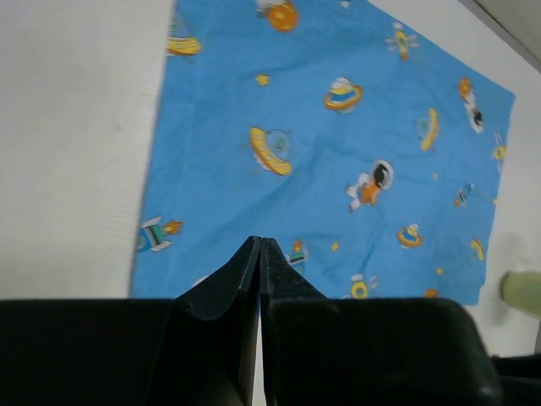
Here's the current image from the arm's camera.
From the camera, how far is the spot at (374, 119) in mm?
roughly 383 mm

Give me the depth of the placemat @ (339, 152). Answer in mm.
roughly 361 mm

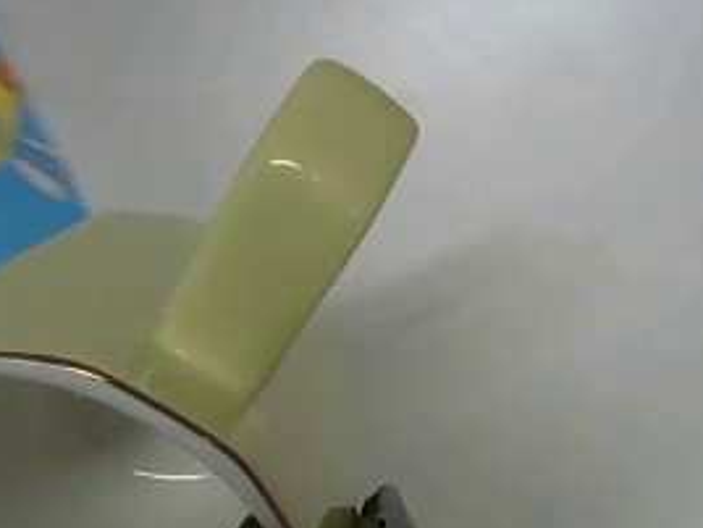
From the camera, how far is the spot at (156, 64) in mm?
roughly 314 mm

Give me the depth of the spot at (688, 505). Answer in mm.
roughly 295 mm

